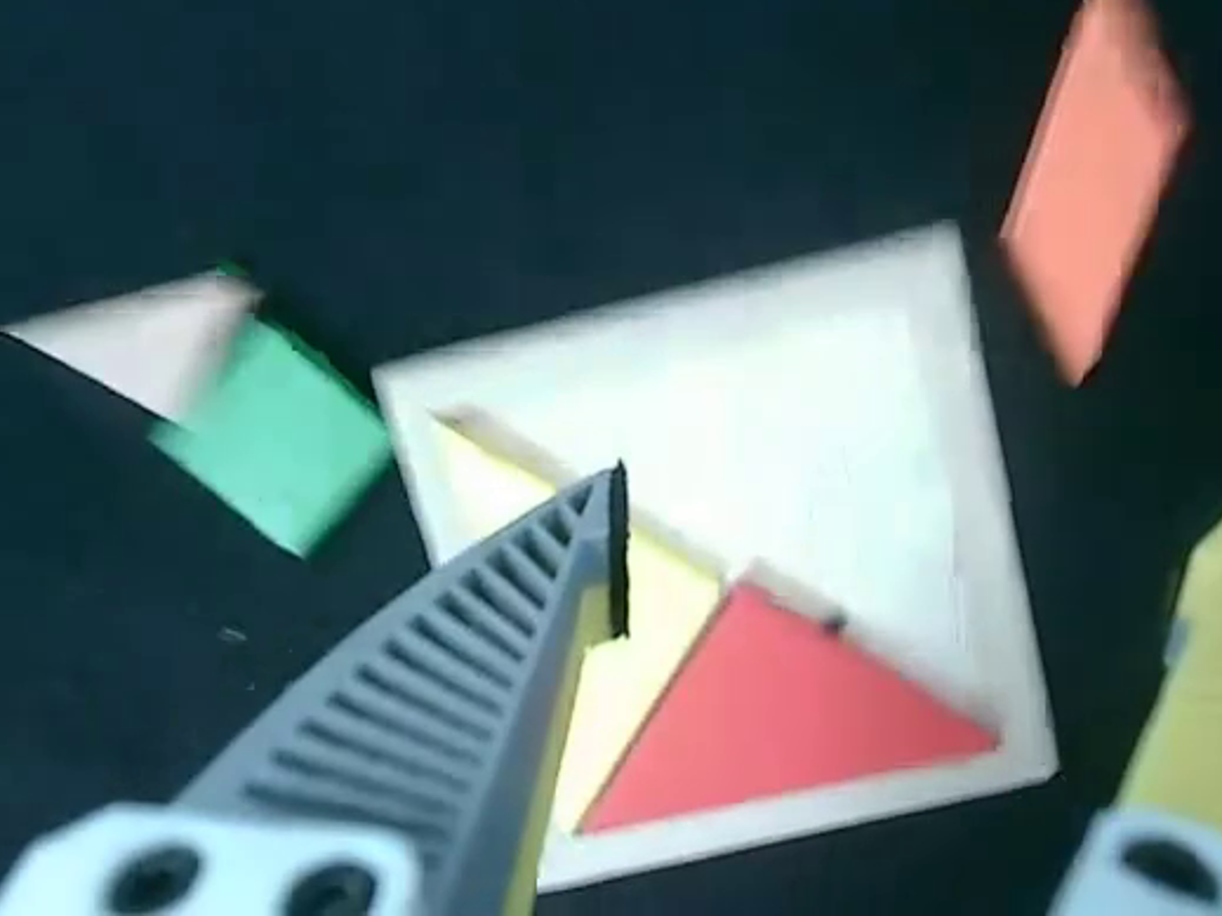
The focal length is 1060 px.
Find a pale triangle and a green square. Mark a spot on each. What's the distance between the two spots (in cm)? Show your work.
Pale triangle: pixel (149, 344), depth ~ 21.5 cm
Green square: pixel (286, 443), depth ~ 21.8 cm
Gap in the image plane ~ 3.3 cm
Depth gap = 21.8 - 21.5 = 0.3 cm
Total distance = sqrt(gap in the image plane**2 + depth gap**2) = sqrt(3.3**2 + 0.3**2) = 3.3 cm
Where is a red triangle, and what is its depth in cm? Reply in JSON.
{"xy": [778, 709], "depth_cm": 23.6}
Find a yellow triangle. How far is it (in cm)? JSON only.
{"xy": [672, 592], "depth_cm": 23.0}
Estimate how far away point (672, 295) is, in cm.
21.4
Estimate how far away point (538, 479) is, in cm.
22.4
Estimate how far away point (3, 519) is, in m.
0.23
